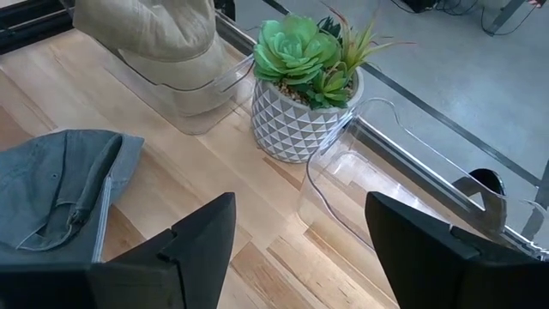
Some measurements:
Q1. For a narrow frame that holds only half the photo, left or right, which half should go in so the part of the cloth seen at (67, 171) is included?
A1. left

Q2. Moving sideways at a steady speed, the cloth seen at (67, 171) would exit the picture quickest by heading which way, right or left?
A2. left

